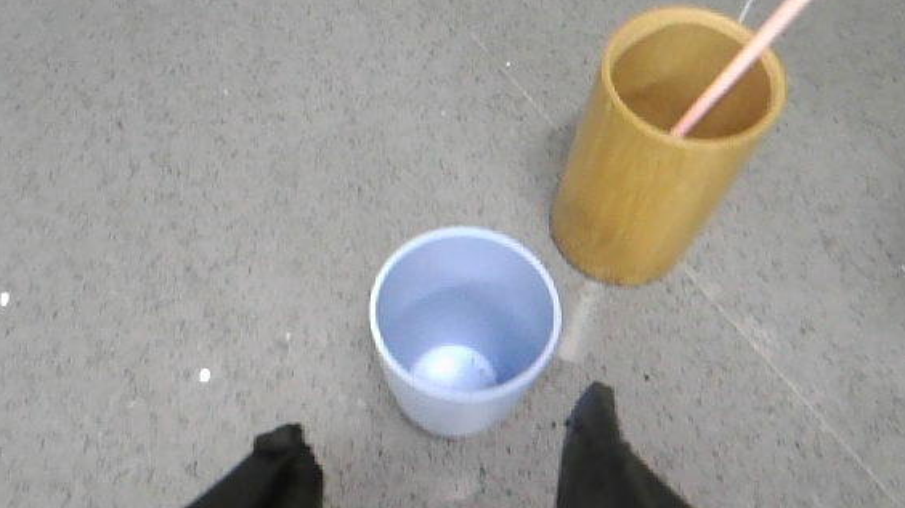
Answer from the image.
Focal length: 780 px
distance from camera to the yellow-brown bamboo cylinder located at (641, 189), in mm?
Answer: 363 mm, roughly.
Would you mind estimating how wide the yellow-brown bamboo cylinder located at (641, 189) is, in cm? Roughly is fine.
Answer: My estimate is 8 cm.
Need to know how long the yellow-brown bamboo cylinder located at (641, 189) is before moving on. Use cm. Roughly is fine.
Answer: About 15 cm.
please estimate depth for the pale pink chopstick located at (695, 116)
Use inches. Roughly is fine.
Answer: Around 15 in.
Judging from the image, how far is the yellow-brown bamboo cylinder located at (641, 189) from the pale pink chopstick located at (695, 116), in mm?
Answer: 47 mm
